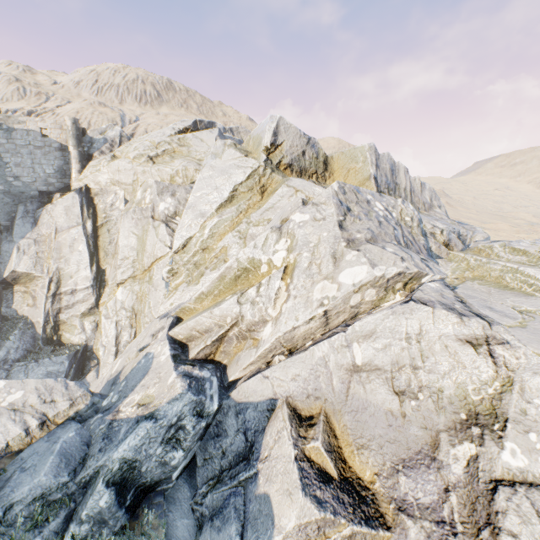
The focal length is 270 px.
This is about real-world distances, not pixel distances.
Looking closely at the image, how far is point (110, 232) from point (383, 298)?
22700mm

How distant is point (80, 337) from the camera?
817 inches

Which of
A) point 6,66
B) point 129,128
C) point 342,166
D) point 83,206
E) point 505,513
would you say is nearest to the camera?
point 505,513

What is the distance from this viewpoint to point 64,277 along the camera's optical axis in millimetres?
21797

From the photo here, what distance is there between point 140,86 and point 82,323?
8487cm

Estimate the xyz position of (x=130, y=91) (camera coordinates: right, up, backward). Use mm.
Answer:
(-39565, 50562, -76500)

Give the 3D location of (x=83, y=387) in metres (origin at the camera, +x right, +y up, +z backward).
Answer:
(-6.36, -4.01, -9.20)

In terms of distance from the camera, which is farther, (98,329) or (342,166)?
(98,329)

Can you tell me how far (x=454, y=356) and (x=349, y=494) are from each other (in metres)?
2.96

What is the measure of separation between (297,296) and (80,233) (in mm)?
22203

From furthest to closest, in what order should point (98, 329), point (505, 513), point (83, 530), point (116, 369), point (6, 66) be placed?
point (6, 66)
point (98, 329)
point (116, 369)
point (83, 530)
point (505, 513)

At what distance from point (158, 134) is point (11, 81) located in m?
71.5

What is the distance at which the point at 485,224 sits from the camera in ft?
148

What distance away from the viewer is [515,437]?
3799 mm

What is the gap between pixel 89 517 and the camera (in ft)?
17.9

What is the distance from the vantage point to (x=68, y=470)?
6.17m

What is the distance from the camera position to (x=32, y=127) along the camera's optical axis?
2294 centimetres

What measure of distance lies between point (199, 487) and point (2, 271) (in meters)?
26.1

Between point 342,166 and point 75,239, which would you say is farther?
point 75,239

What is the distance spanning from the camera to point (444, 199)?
56062 mm

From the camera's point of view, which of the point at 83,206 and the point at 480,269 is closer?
the point at 480,269

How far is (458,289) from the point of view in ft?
33.8

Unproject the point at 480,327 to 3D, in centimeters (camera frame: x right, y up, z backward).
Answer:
(382, -105, -489)
